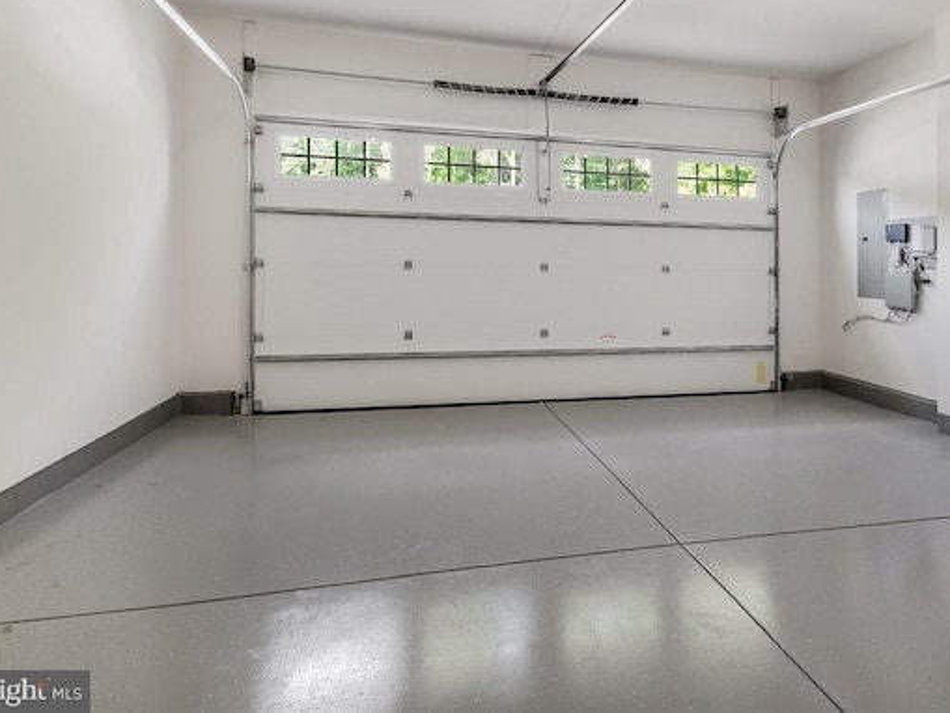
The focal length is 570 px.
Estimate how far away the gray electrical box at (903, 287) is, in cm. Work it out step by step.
Edges: (902, 267), (902, 312)
Actual span: about 36.2 cm
Span in pixels = 312 - 267 = 45 px
Depth = focal length * actual span / span in pixels = 570 * 36.2 / 45 = 458.5 cm
